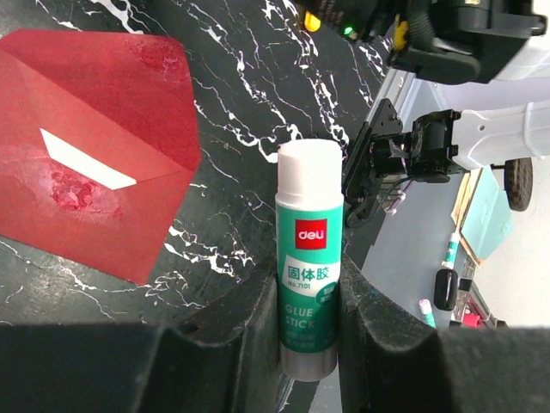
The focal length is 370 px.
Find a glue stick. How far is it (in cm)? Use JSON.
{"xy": [308, 198], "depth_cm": 9.8}
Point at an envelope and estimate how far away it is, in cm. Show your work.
Position in the image: (78, 133)
Opposite edges: (72, 259), (81, 32)
Size in pixels = √((81 − 72)² + (259 − 32)²) = 227 px
Real size ≈ 16.3 cm
Distance = focal length × real size / size in pixels = 370 × 16.3 / 227 = 26.6 cm
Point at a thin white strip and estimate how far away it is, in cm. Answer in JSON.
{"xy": [64, 152], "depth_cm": 26.7}
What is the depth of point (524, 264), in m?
2.300
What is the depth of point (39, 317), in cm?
26.0
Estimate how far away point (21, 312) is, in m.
0.252
